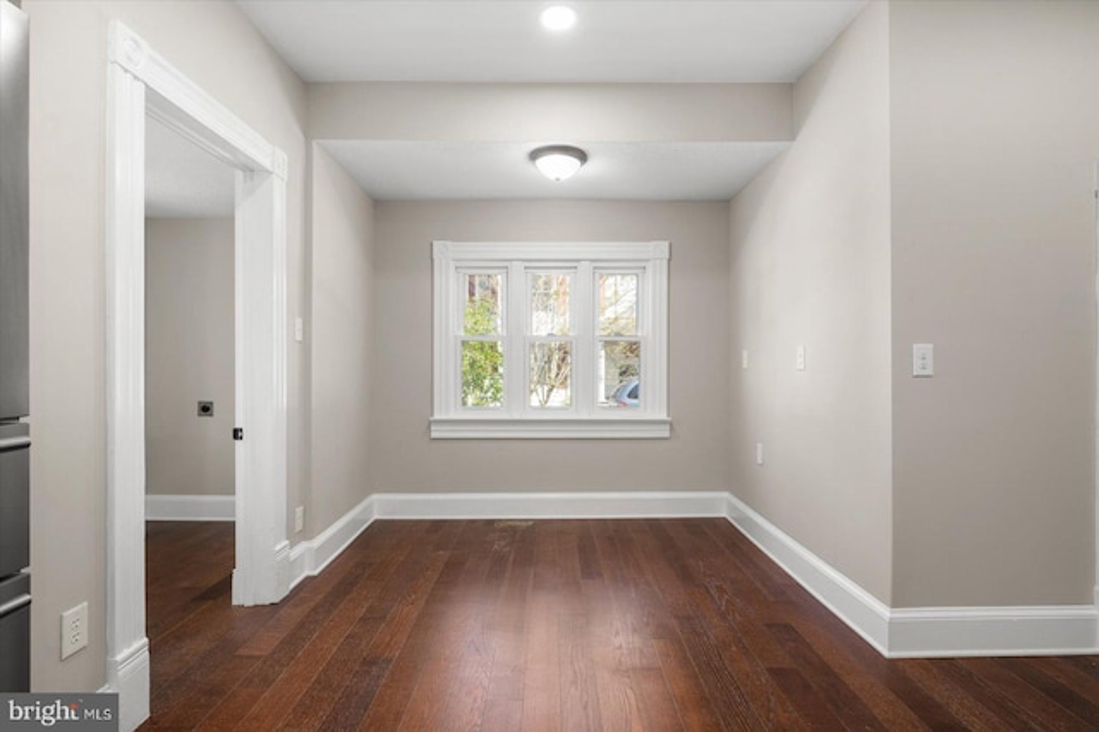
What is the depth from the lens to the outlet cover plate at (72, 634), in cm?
168.8
